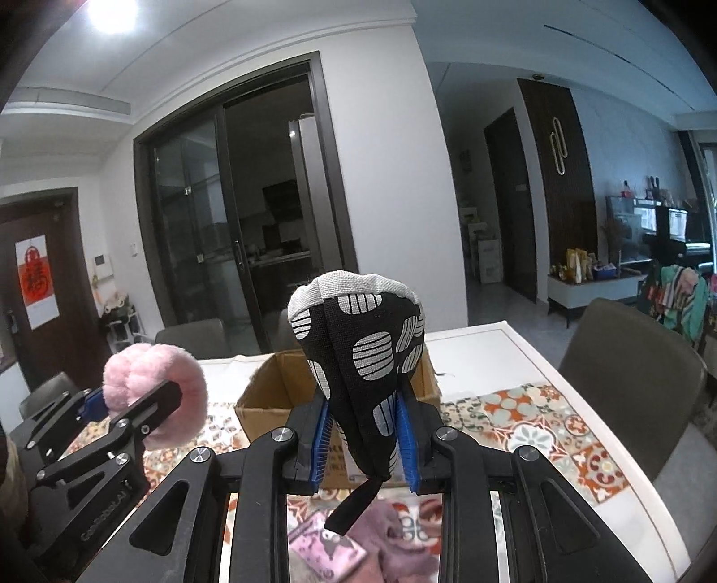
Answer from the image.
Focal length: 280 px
**Question:** Find the black patterned oven mitt and give the pixel. Don't guess: give "missing" if it isn't shown.
**Answer:** (363, 354)

**Question:** Point to an open cardboard box, then give the depth in m. Don't guess: give "missing" if it isn't shown.
**Answer:** (265, 399), 0.35 meters

**Question:** does the camera sit more than 6 meters from point (504, 153)
Yes or no?
**Answer:** No

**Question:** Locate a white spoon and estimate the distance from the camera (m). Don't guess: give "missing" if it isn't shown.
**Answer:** missing

**Question:** Which is nearest the camera out of point (259, 104) and point (503, 258)?
**Answer:** Point (259, 104)

